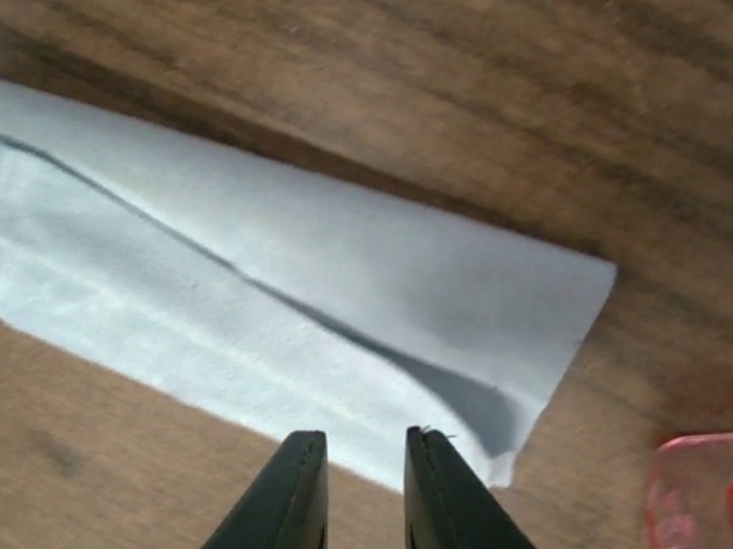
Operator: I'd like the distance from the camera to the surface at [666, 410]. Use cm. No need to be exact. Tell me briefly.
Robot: From the viewpoint of this photo, the surface at [666, 410] is 12 cm away.
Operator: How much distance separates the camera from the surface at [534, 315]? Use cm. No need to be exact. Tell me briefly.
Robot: The range from the camera to the surface at [534, 315] is 11 cm.
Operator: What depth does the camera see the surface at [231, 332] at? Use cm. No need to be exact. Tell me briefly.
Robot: The range from the camera to the surface at [231, 332] is 13 cm.
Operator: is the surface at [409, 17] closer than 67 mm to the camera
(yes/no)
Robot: no
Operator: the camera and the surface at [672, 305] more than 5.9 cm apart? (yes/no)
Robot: yes
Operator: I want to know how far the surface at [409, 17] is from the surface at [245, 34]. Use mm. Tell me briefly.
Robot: The estimated distance from the surface at [245, 34] to the surface at [409, 17] is 30 mm.
